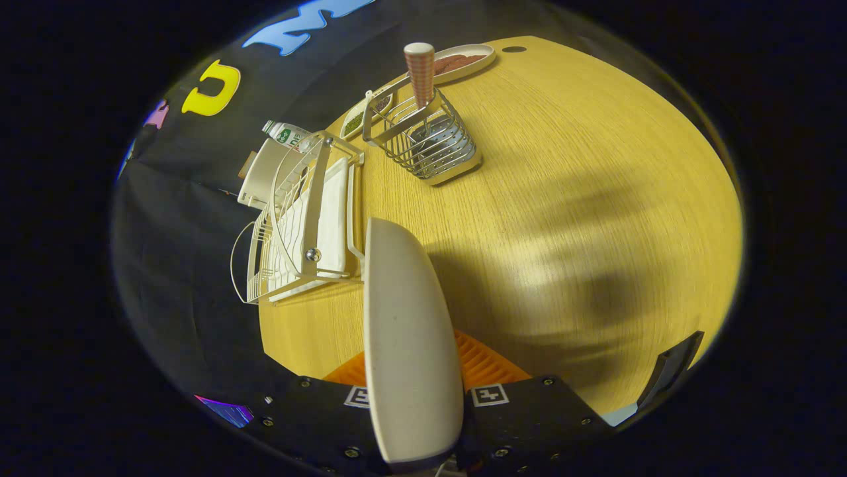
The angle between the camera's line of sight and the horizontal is 51°.
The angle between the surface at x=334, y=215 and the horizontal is 9°.
